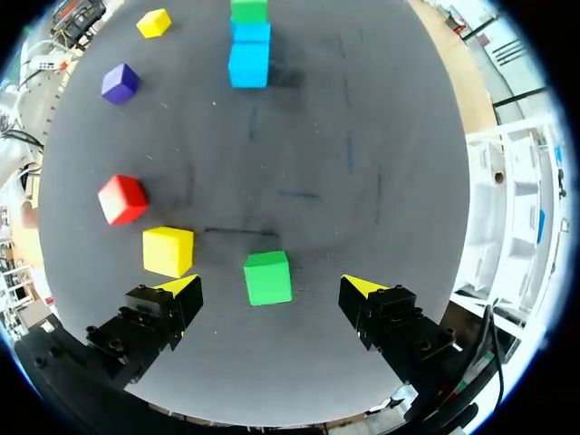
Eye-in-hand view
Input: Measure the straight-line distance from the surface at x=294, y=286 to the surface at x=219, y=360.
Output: 0.124 meters.
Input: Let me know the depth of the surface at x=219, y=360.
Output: 0.153 meters.
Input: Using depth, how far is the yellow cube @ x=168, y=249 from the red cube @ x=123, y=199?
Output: 0.054 meters.
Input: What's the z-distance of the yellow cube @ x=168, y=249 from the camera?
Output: 0.114 meters.
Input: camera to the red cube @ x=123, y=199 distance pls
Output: 0.110 meters.
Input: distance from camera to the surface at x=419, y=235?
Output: 0.156 meters.
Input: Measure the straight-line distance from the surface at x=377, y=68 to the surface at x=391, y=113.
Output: 0.060 meters.
